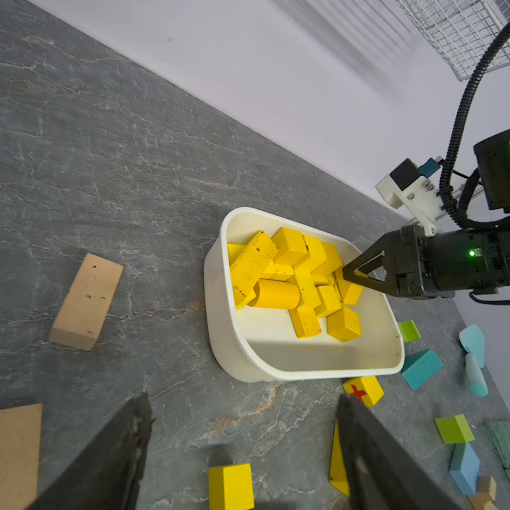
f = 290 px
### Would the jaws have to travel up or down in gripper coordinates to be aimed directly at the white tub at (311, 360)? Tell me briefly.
It's down in the gripper's frame.

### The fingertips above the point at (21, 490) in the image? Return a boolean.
True.

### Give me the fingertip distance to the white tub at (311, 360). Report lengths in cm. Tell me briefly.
I estimate 26.4 centimetres.

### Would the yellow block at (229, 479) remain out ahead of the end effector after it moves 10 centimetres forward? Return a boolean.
false

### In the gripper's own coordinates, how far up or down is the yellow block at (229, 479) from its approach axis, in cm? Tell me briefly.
Move 14.2 centimetres down.

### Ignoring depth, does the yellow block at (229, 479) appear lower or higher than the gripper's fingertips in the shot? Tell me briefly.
In the shot, the yellow block at (229, 479) appears lower than the gripper's fingertips.

